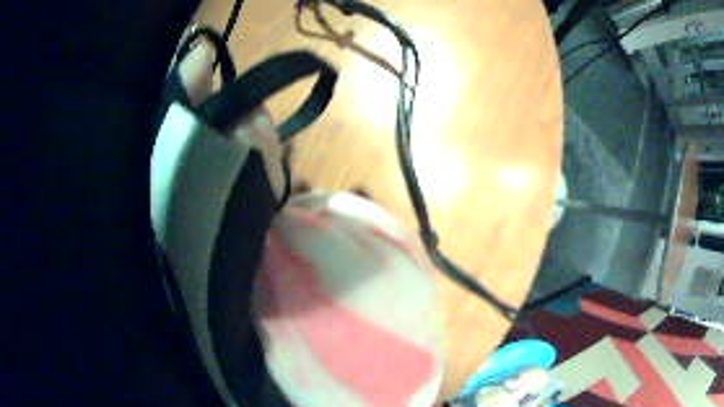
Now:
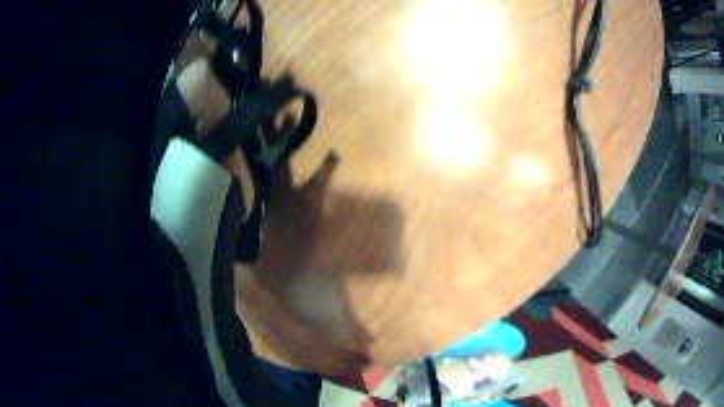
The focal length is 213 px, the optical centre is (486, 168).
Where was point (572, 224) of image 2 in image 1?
[487, 321]
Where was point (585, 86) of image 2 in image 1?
[432, 236]
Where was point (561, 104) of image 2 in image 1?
[421, 254]
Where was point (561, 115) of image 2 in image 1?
[425, 261]
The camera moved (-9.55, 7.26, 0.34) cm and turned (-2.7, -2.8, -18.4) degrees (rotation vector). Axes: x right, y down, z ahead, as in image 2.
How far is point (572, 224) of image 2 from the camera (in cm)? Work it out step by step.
In image 1: (487, 321)
Lens distortion: too large to triangulate
Depth by eye ≈ 14.9 cm
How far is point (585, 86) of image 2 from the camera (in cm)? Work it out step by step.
In image 1: (432, 236)
Lens distortion: too large to triangulate
Depth by eye ≈ 11.5 cm
